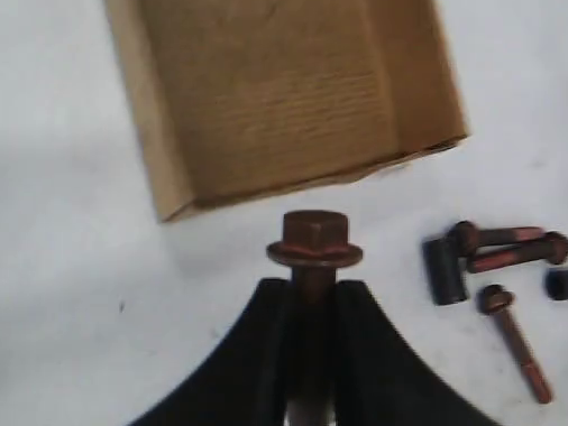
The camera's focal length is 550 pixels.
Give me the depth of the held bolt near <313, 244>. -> 11.1 cm
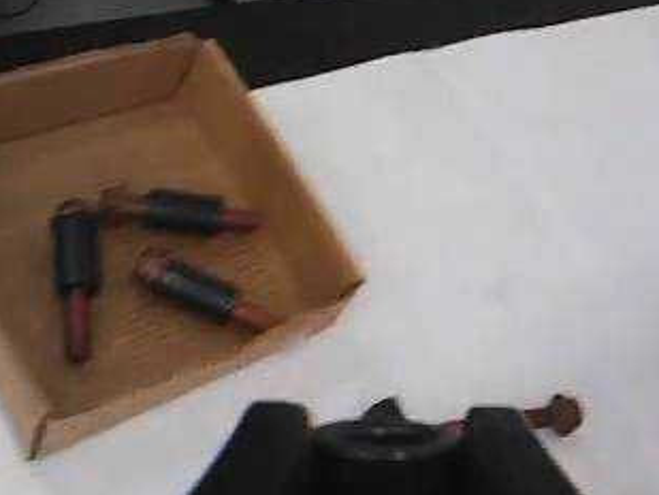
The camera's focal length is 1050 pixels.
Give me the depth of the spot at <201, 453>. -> 46.9 cm
